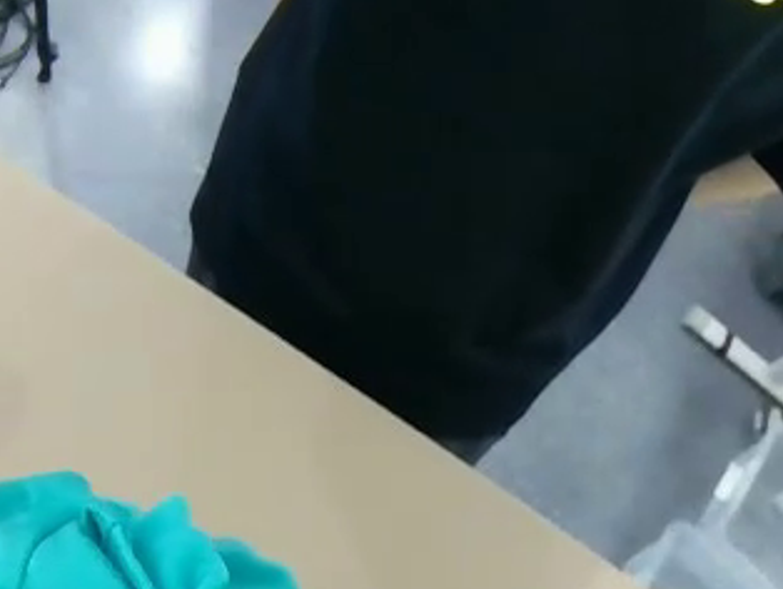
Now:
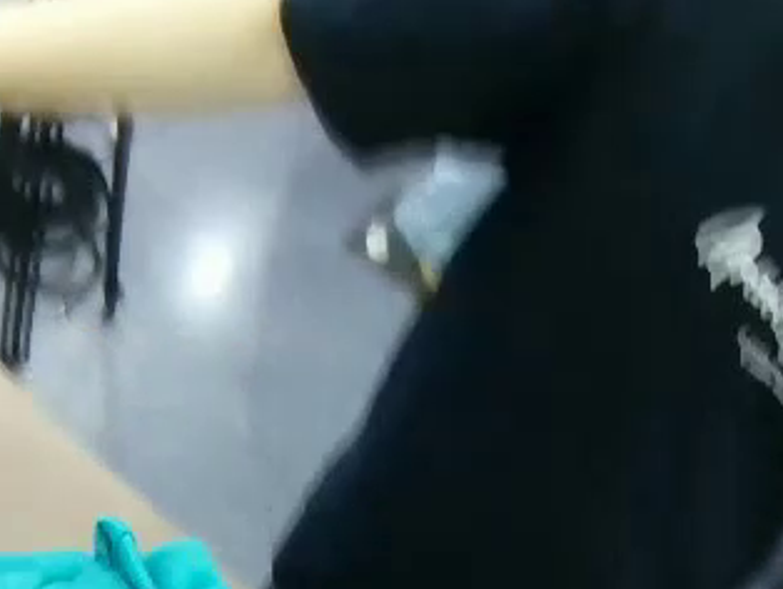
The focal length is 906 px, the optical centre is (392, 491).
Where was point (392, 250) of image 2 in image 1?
out of view
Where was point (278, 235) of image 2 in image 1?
out of view
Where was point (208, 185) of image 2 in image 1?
out of view
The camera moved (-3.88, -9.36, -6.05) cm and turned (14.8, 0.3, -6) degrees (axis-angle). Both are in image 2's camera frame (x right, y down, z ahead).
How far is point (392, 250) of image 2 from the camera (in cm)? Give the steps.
Match in image 1: out of view, so can't triangulate
Estimated depth ≈ 228.6 cm
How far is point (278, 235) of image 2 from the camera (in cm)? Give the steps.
Match in image 1: out of view, so can't triangulate
Estimated depth ≈ 216.5 cm
